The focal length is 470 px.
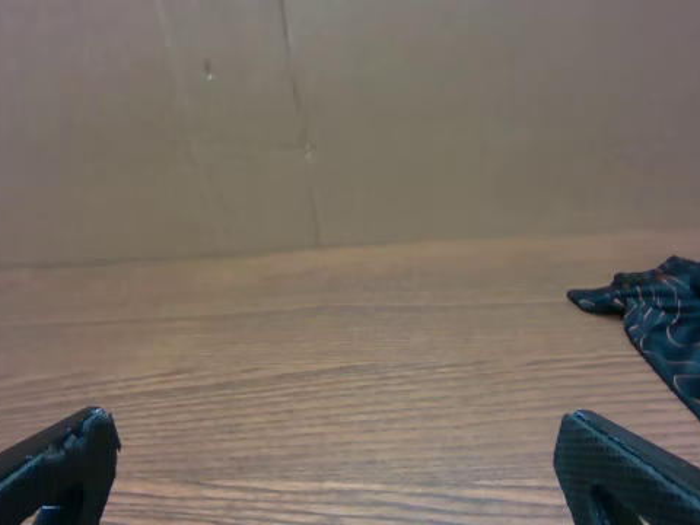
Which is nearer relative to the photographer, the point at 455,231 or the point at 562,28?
the point at 562,28

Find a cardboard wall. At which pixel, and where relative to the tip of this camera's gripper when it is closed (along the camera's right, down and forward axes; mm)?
(309, 118), offset (-46, -208, 476)

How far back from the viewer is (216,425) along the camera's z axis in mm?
360

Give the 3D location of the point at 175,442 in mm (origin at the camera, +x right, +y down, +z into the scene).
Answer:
(-130, 135, 349)

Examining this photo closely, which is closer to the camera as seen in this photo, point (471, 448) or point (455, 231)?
point (471, 448)

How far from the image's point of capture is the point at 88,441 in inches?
3.28

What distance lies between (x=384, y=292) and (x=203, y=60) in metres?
0.344

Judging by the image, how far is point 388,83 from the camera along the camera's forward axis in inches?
21.53

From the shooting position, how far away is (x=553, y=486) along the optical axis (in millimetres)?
286

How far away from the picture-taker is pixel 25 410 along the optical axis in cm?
39.8

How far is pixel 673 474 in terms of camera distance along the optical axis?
0.067m

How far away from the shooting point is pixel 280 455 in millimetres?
328

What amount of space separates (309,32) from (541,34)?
0.253 m

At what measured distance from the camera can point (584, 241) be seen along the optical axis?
579 millimetres

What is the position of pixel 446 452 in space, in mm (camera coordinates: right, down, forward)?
(64, 127, 317)

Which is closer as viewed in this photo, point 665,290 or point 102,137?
point 665,290

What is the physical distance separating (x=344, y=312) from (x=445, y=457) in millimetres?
204

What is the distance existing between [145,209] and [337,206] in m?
0.267
